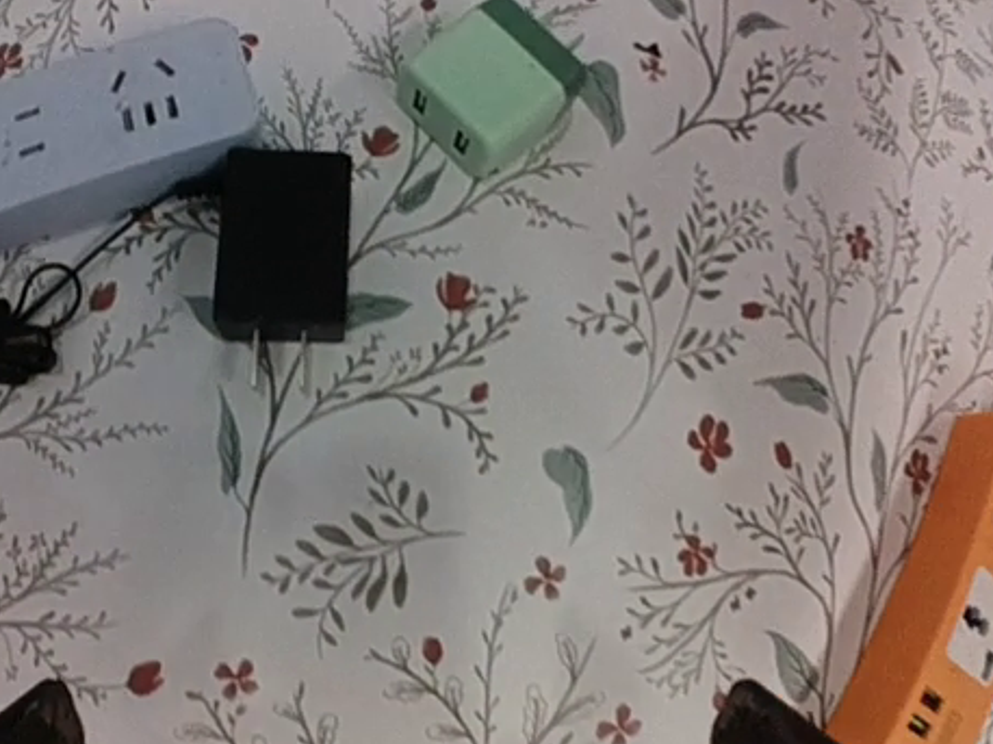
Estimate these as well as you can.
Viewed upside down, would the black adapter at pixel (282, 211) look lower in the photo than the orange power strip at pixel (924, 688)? yes
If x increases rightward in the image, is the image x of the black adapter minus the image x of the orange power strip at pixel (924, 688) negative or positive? negative
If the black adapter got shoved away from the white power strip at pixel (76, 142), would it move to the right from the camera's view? yes
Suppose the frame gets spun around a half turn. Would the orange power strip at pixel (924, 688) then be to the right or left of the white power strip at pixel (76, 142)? left
